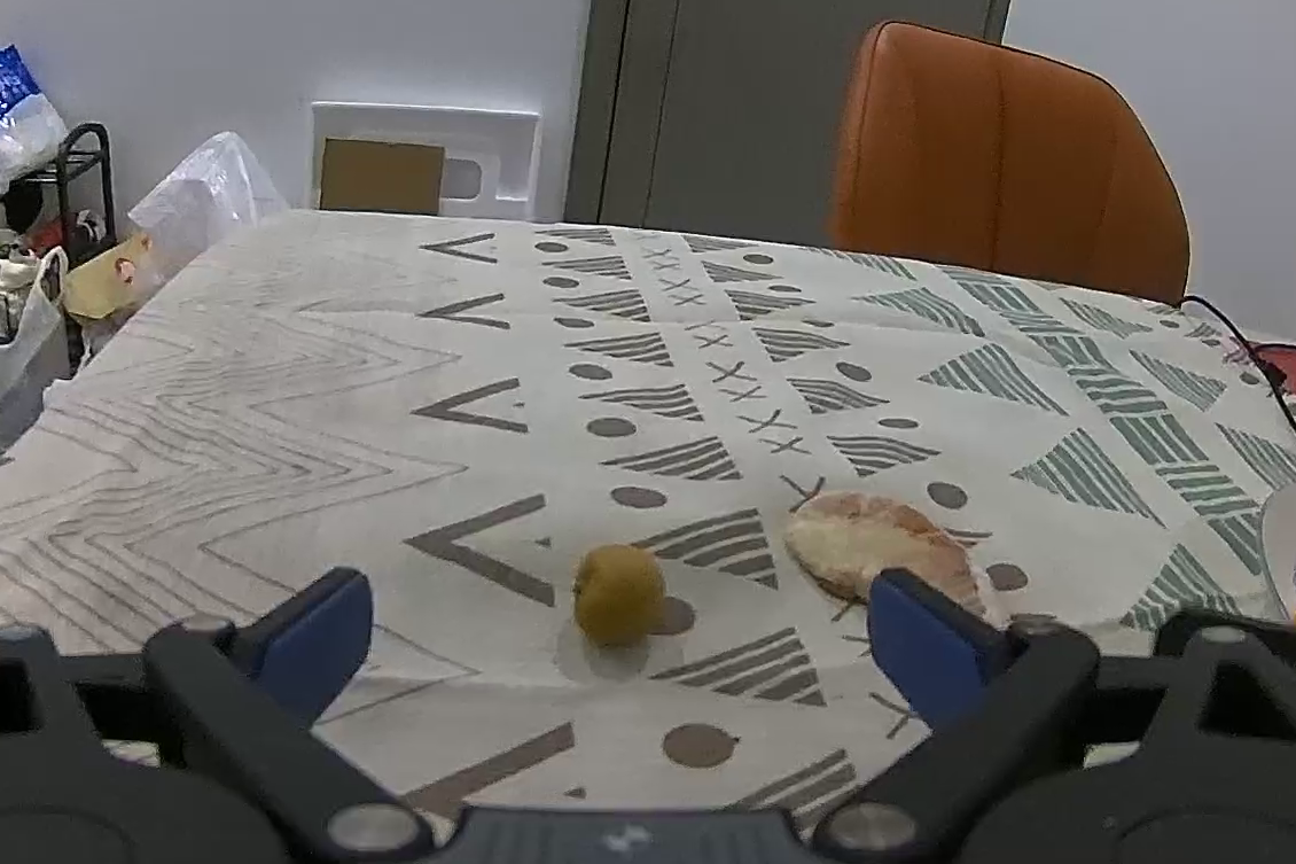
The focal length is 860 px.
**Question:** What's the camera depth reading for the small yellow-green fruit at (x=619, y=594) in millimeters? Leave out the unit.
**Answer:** 221

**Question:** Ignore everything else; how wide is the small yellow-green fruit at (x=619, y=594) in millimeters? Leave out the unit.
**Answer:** 25

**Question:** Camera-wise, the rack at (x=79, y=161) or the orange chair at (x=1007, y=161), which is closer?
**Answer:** orange chair

